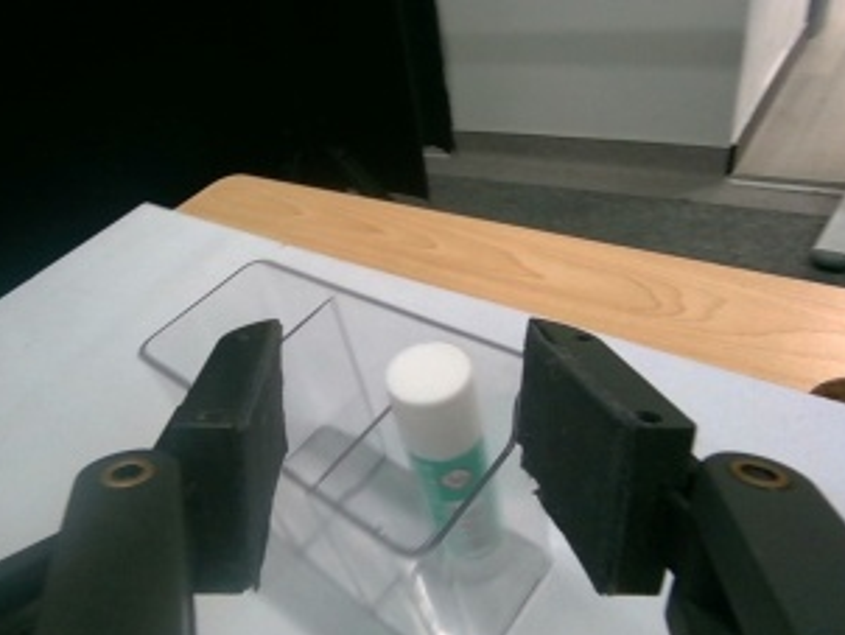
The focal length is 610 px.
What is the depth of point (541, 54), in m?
1.698
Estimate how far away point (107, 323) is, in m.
0.430
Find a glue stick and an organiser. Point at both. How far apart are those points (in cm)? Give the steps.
Glue stick: at (429, 370), depth ≈ 18.0 cm
Organiser: at (443, 591), depth ≈ 15.7 cm
Offset across the image ≈ 5.6 cm
Depth offset = 18.0 − 15.7 = 2.3 cm
Straight-line distance = √(offset across the image² + depth offset²) = √(5.6² + 2.3²) = 6.1 cm
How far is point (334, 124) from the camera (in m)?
1.178
